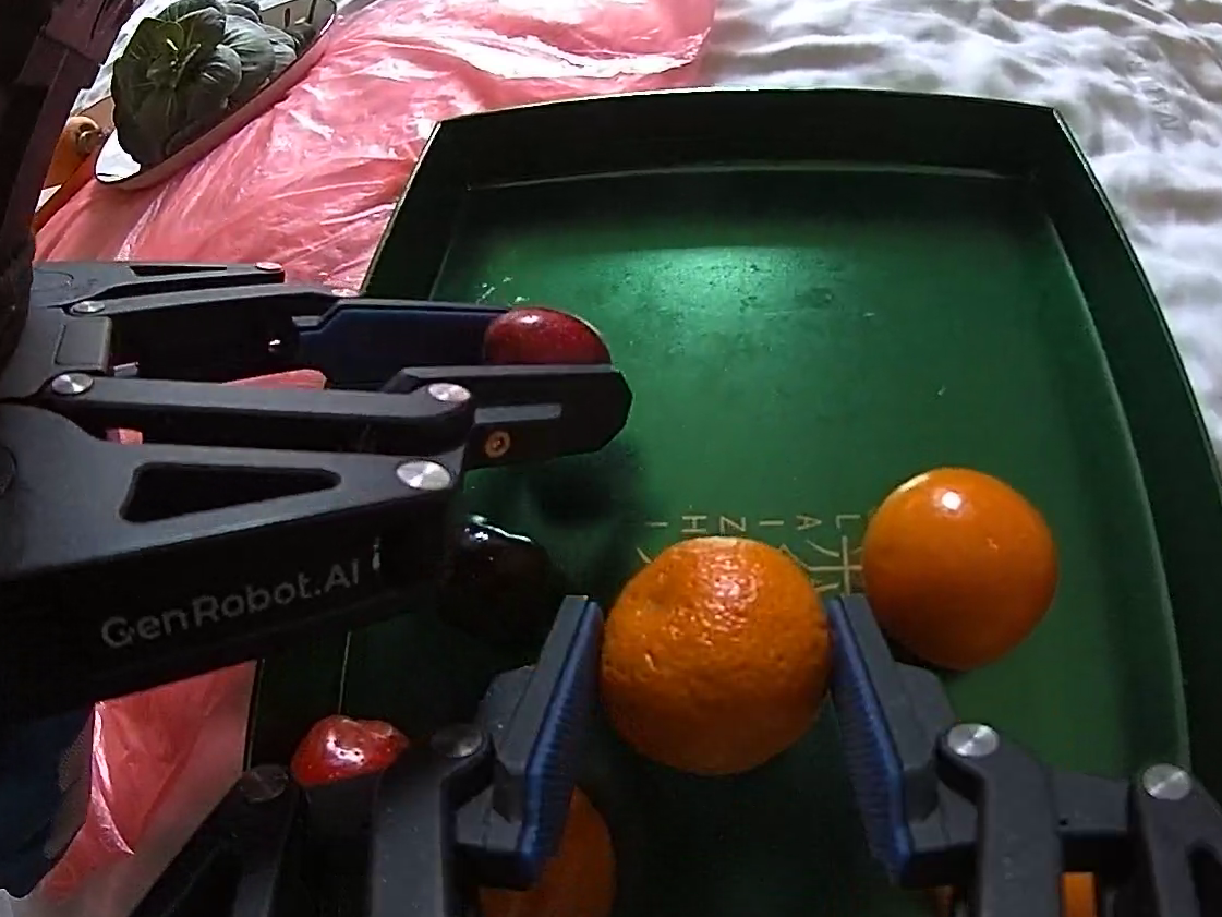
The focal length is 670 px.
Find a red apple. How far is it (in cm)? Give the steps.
Pixel: (543, 338)
Edge pixels: (485, 335), (600, 335)
Span in pixels = 600 − 485 = 115 px
Physical span ≈ 2.6 cm
Depth = focal length × physical span / span in pixels = 670 × 2.6 / 115 = 15.1 cm
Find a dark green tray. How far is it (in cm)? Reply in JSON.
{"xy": [734, 107], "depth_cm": 20.5}
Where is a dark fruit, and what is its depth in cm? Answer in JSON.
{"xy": [499, 576], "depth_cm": 13.6}
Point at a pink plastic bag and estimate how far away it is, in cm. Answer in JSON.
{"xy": [516, 25], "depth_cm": 25.6}
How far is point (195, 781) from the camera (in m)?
0.117
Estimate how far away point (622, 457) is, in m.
0.170
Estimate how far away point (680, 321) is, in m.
0.191
